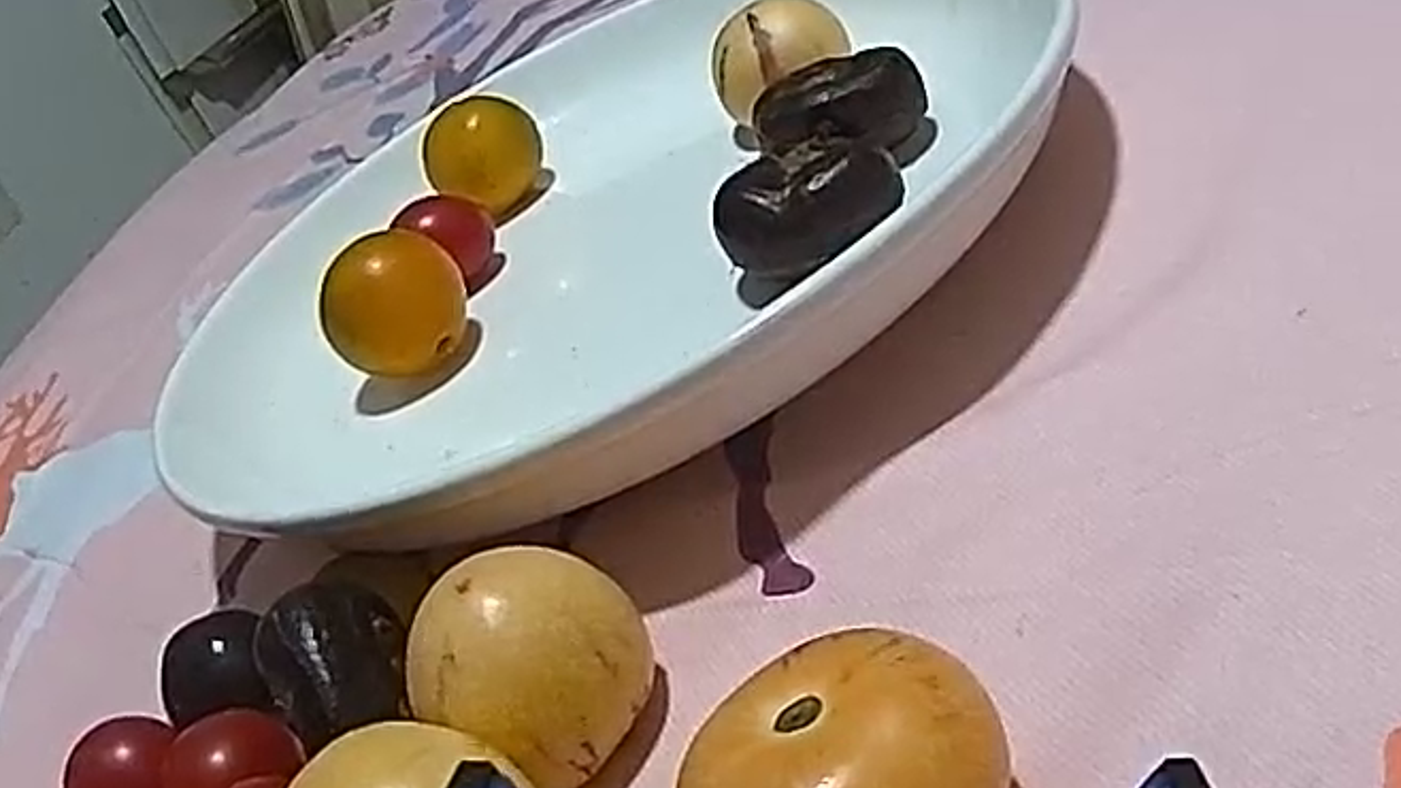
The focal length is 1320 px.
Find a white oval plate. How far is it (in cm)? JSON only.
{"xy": [571, 299], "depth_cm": 32.9}
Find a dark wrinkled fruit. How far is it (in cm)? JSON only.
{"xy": [784, 211], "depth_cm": 26.7}
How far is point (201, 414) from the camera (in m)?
0.317
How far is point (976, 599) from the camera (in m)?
0.204
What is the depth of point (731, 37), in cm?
34.1
